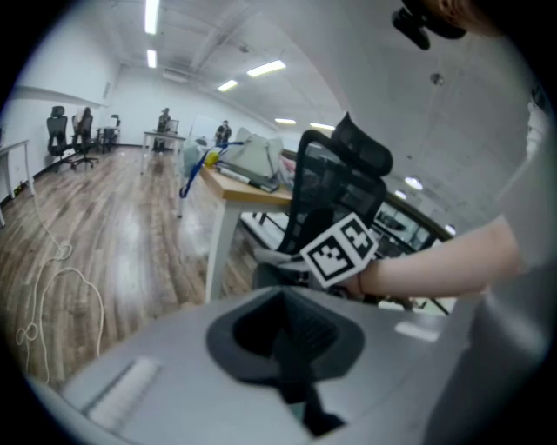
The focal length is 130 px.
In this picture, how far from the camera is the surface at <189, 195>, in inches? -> 67.5 inches.
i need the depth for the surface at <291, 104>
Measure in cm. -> Roughly 350.0 centimetres.
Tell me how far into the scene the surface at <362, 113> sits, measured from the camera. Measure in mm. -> Approximately 1715 millimetres.
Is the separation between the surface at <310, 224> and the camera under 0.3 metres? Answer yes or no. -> no
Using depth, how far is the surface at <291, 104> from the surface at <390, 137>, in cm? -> 324.5 centimetres or so.
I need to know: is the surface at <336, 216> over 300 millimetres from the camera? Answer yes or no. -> yes
